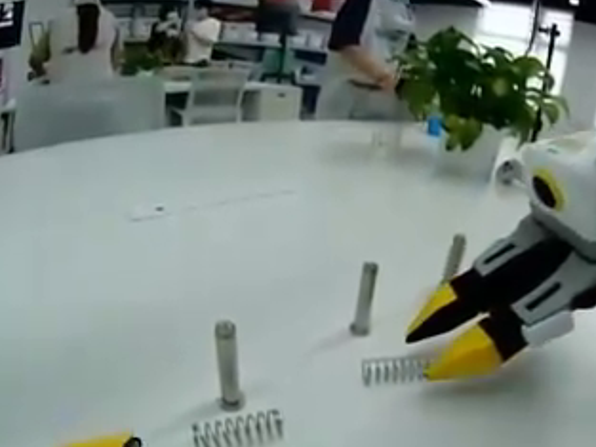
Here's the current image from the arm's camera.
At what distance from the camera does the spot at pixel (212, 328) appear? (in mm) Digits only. 296
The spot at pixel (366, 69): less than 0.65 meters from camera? no
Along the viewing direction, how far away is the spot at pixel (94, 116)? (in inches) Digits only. 39.5
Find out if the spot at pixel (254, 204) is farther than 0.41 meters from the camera yes
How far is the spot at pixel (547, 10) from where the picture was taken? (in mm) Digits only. 4119
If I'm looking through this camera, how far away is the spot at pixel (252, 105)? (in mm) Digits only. 3146
